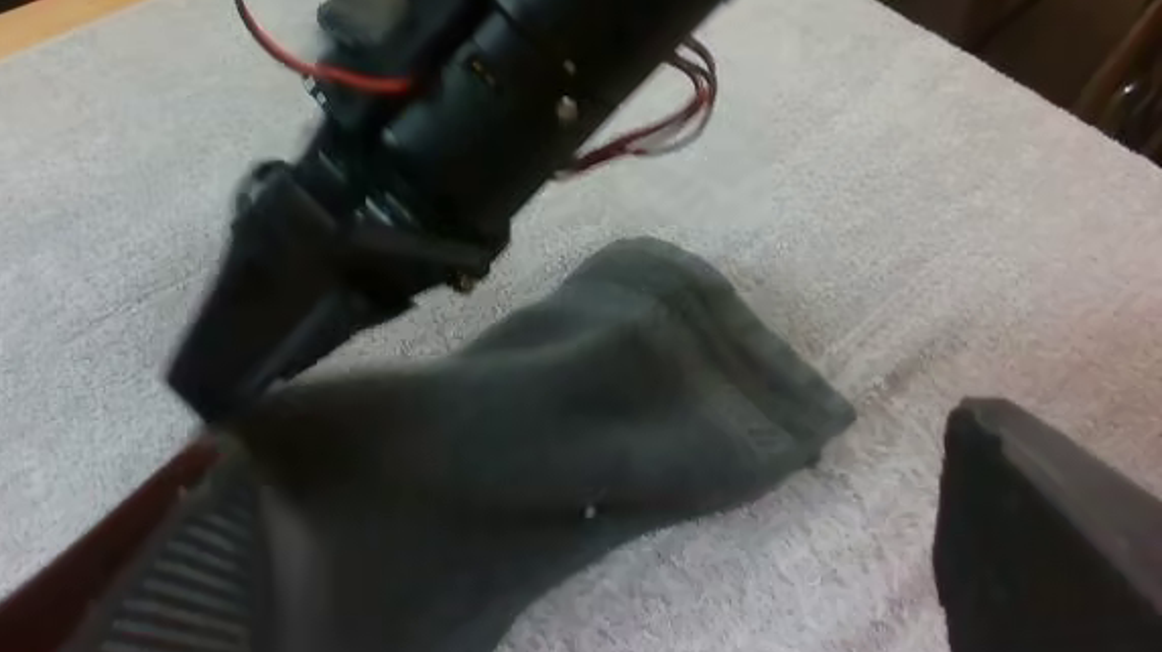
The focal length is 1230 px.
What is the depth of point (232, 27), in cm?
67.6
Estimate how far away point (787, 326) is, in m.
0.566
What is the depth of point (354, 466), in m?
0.478
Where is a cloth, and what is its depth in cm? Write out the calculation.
Pixel: (630, 405)
Opposite edges: (346, 376), (507, 627)
Span in pixels = √((507 − 346)² + (627 − 376)²) = 298 px
True span ≈ 12.3 cm
Distance from the camera = focal length × true span ÷ span in pixels = 1230 × 12.3 ÷ 298 = 50.8 cm
